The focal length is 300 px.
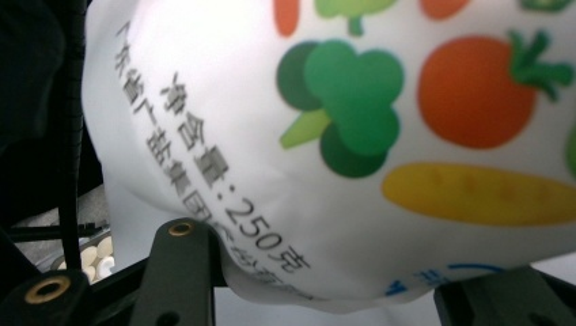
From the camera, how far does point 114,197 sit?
0.219 metres

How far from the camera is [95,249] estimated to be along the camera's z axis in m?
1.124

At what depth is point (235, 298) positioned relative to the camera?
142mm

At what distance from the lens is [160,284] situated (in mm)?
61

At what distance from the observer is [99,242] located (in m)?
1.145

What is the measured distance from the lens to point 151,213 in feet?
0.645

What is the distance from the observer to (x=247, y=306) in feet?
0.453

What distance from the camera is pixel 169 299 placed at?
5.8 cm
